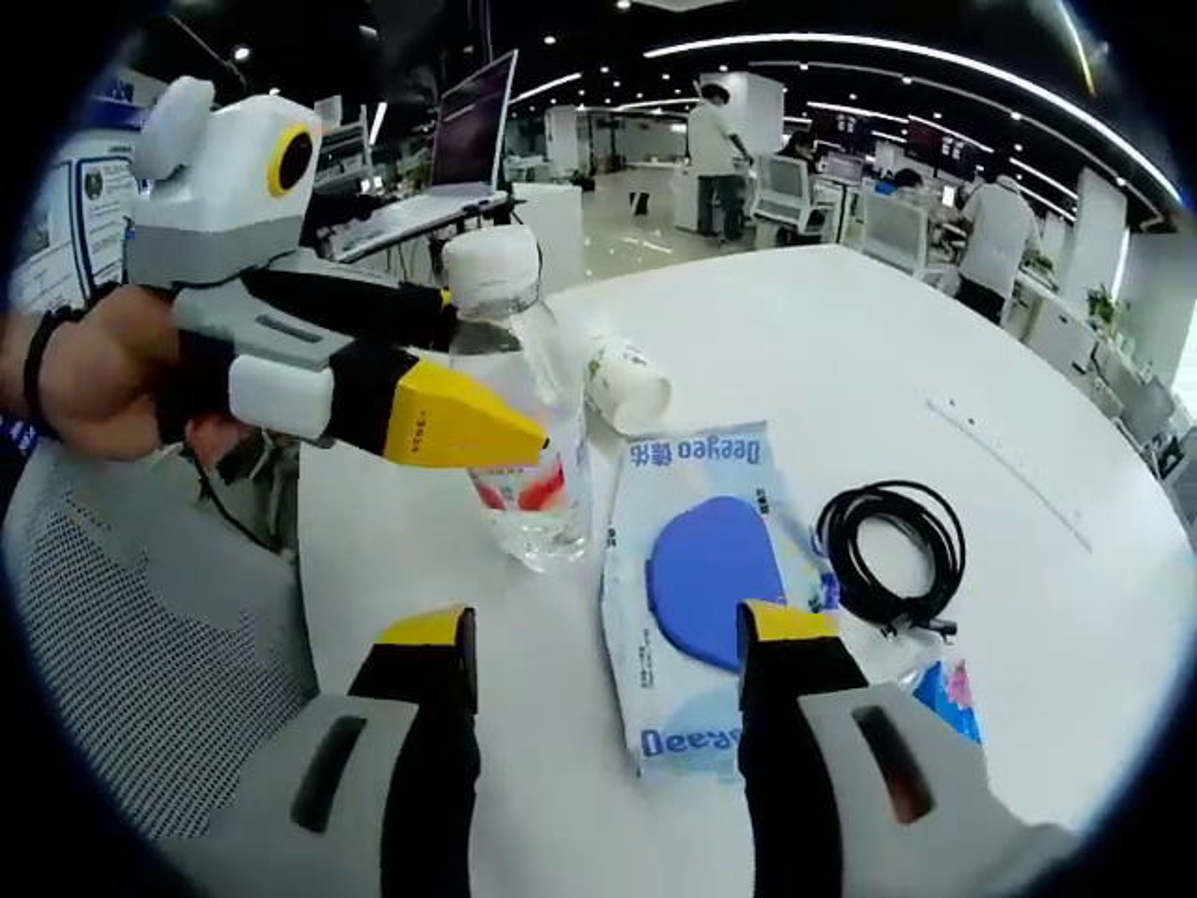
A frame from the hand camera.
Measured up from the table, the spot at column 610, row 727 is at 0.0 cm.
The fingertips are 7.1 cm off the table.
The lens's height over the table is 19.8 cm.
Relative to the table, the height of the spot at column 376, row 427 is 14.2 cm.
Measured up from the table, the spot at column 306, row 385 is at 15.9 cm.
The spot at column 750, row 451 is 1.8 cm above the table.
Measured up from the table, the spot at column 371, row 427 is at 14.2 cm.
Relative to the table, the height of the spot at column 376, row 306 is 14.9 cm.
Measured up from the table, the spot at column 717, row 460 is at 1.6 cm.
